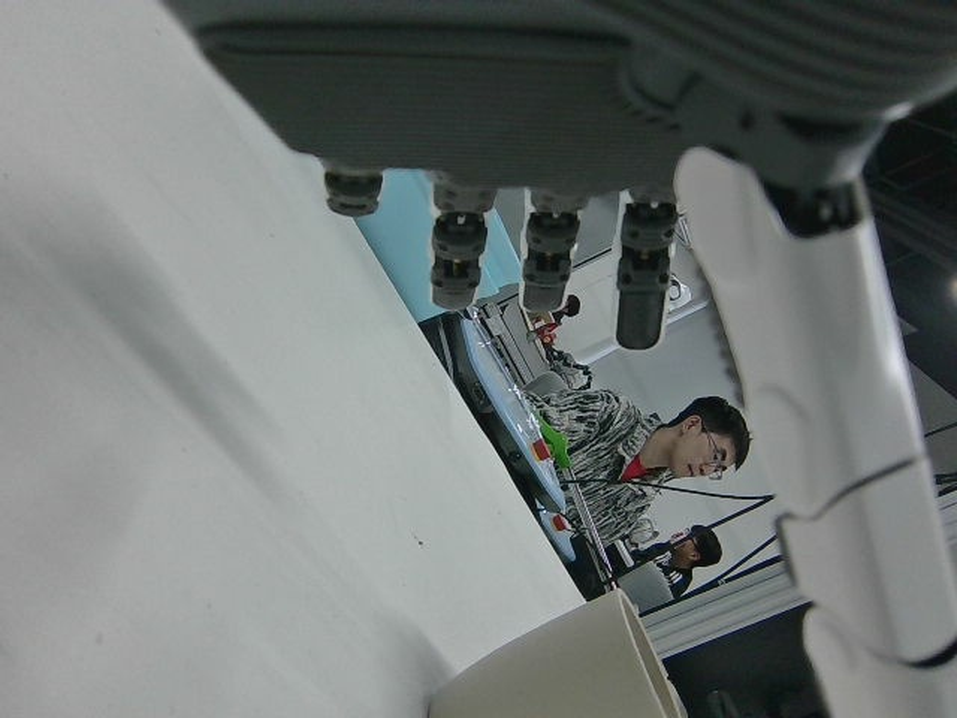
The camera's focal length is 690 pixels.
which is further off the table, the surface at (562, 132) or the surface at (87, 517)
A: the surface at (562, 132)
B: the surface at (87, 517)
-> A
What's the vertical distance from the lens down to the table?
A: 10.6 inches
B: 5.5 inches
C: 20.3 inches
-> B
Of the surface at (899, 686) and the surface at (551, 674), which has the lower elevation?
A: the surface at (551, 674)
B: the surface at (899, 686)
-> A
